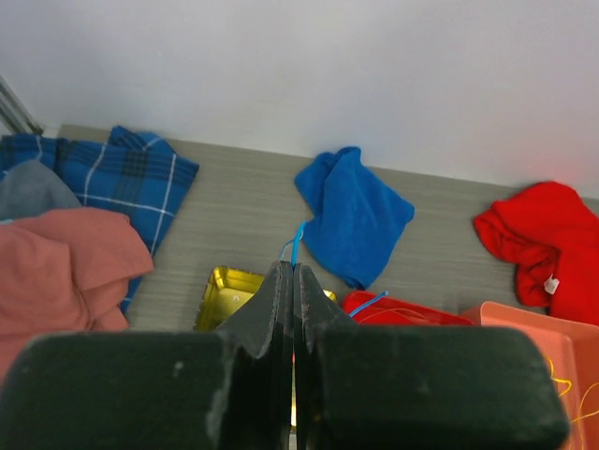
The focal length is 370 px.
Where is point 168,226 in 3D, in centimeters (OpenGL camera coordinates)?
(-19.1, 0.1, -53.4)

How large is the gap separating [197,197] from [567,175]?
2.024ft

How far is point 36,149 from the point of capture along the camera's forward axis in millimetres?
506

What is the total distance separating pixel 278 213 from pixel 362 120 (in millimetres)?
188

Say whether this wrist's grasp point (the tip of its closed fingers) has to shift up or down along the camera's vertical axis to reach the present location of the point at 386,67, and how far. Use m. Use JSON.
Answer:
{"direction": "up", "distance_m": 0.215}

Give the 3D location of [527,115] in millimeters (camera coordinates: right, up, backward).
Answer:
(314, 154, -503)

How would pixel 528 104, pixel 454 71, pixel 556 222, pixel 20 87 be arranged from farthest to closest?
1. pixel 556 222
2. pixel 20 87
3. pixel 528 104
4. pixel 454 71

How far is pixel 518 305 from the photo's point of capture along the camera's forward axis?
1.849 feet

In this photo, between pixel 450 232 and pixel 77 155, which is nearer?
pixel 77 155

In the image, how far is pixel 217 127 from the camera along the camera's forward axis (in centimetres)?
57.5

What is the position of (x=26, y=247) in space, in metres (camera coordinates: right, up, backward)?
(-0.285, -0.021, -0.378)

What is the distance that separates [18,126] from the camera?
1.855 ft

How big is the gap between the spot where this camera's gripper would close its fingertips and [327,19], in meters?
0.35

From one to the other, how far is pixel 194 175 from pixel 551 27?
485 millimetres

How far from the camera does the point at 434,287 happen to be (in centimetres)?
55.8

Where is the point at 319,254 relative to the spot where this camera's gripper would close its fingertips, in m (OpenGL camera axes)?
(0.031, -0.022, -0.387)

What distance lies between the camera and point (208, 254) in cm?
53.4

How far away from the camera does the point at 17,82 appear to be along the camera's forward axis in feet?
1.70

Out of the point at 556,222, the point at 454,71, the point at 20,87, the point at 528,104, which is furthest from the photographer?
the point at 556,222

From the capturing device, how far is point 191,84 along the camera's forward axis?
0.50 meters

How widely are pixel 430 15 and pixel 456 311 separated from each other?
39.7cm

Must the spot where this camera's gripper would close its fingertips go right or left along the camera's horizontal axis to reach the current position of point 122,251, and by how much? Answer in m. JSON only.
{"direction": "left", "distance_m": 0.218}

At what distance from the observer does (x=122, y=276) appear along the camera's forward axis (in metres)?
0.44

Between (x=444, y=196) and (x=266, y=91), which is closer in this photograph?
(x=266, y=91)

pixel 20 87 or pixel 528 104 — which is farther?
pixel 20 87

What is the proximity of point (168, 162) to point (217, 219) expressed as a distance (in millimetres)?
109

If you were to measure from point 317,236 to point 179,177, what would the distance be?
8.74 inches
